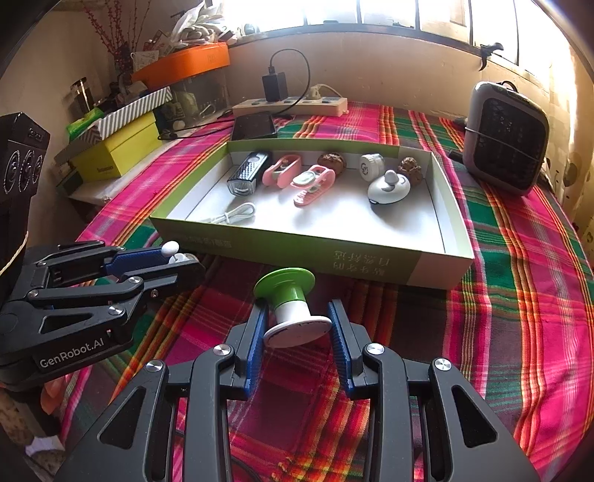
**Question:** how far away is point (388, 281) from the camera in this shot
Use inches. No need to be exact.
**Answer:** 5 in

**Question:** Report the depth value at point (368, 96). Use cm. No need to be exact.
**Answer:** 46 cm

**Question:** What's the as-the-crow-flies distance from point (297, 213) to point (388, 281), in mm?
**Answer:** 98 mm

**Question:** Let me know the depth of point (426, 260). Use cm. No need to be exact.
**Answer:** 12 cm

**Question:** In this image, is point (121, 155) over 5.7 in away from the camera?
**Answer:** yes

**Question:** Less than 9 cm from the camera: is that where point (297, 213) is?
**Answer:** no

